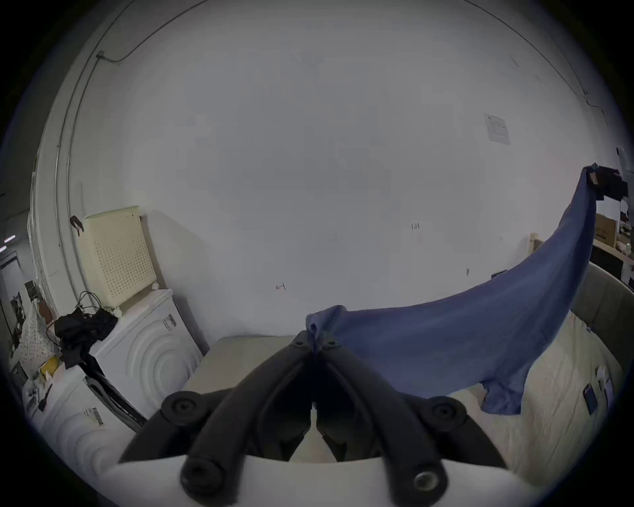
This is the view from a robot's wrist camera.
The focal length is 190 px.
Tell me if pixel (x=462, y=144) is beyond 30 cm from the camera. -> yep
Distance of pixel (x=189, y=166) from camera < 29 cm? -> nope
Please report the distance between the lens and pixel (x=372, y=201). Give it in cm. Roughly is fine. Number only. -> 72
In this picture, how far from the camera is pixel (x=346, y=231)? Give it in cm. Roughly is fine. Number only. -> 77
Can you measure pixel (x=346, y=231) to pixel (x=189, y=166)? Give it in cm. Roughly is fine. Number only. -> 80
